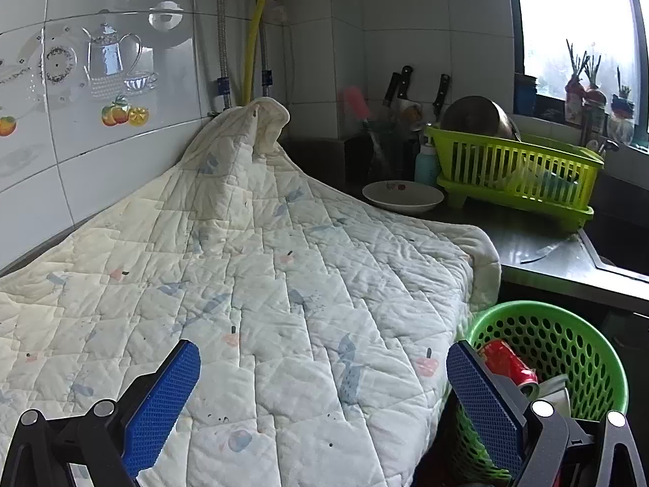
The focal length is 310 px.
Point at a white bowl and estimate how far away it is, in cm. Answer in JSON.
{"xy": [400, 196], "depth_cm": 71.2}
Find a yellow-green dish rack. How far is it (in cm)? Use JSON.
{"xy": [535, 173], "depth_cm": 53.1}
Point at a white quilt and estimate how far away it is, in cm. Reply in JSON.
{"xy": [322, 309], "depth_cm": 37.1}
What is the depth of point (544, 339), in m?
0.399
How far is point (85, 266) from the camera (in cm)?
38.3
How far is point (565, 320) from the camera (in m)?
0.369
